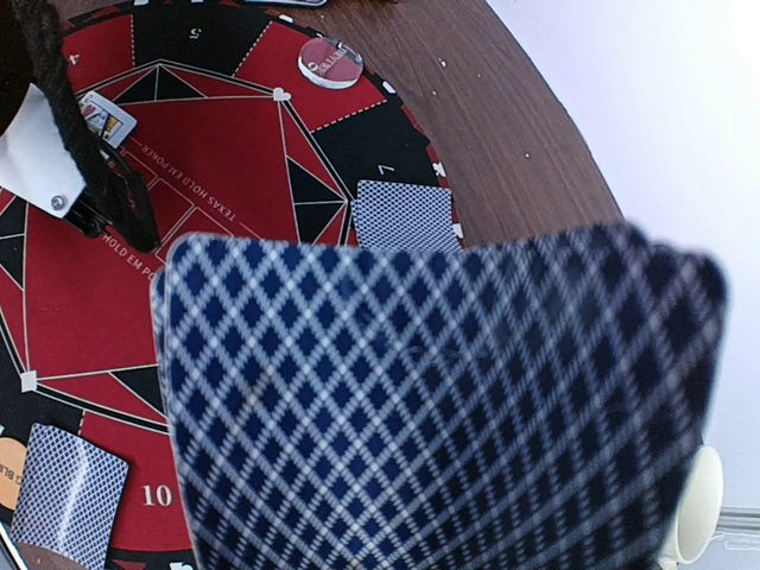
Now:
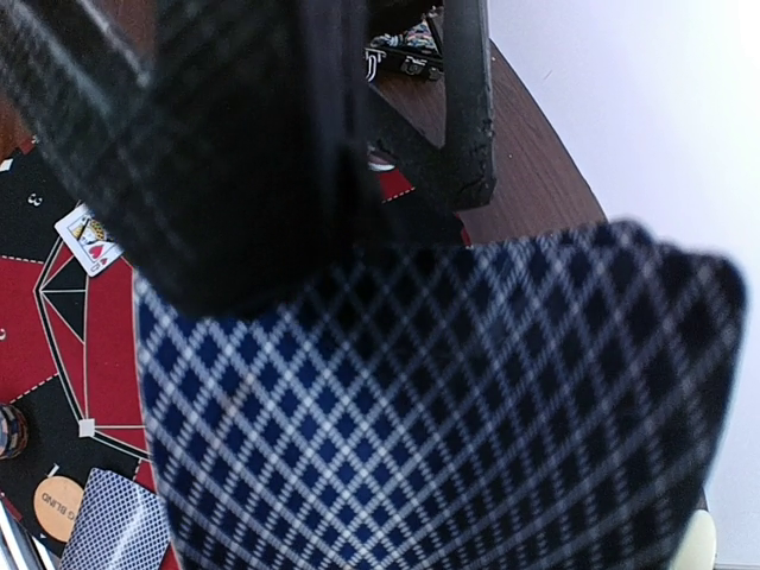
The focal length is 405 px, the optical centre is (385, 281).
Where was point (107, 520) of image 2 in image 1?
[54, 482]
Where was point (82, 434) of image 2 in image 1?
[24, 388]
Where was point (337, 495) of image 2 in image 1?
moved
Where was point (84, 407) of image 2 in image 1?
[25, 359]
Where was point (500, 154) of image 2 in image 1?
[468, 74]
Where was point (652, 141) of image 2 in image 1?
[631, 60]
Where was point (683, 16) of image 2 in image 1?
out of view
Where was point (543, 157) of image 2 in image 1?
[515, 78]
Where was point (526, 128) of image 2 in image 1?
[496, 50]
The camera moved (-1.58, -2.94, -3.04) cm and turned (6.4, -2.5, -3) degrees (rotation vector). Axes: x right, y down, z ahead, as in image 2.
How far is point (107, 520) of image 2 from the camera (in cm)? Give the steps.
In image 1: (54, 482)
Lens distortion: too large to triangulate
Depth: about 19.3 cm
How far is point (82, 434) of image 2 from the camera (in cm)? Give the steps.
In image 1: (24, 388)
Lens distortion: too large to triangulate
Depth: about 21.2 cm
